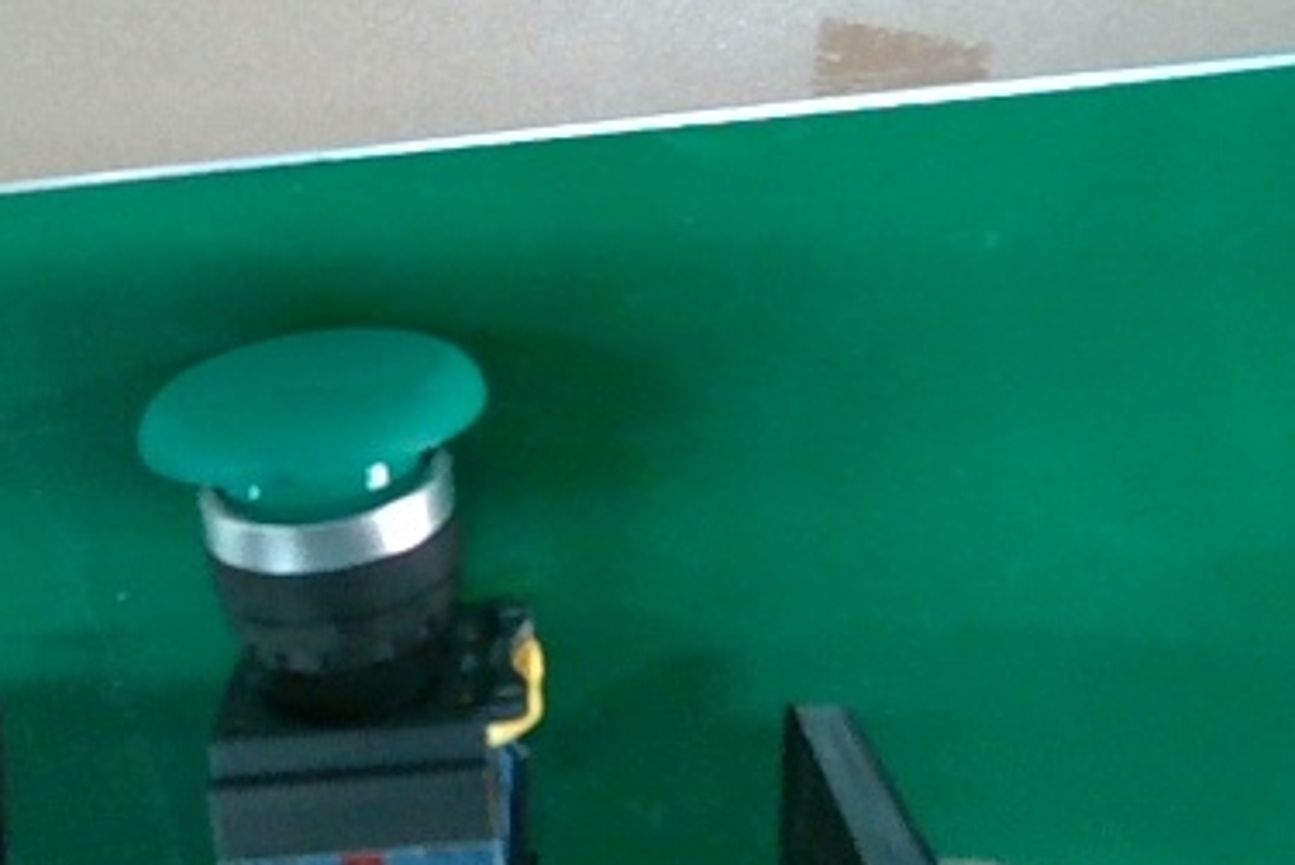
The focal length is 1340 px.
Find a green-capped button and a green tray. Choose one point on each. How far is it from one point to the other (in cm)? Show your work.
Green-capped button: pixel (311, 429), depth ≈ 15.0 cm
Green tray: pixel (1090, 435), depth ≈ 16.2 cm
Difference across the image ≈ 9.3 cm
Depth difference = 16.2 − 15.0 = 1.2 cm
Total distance = √(difference across the image² + depth difference²) = √(9.3² + 1.2²) = 9.4 cm
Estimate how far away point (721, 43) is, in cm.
23.0
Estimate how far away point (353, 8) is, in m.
0.233
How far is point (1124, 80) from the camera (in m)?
0.158
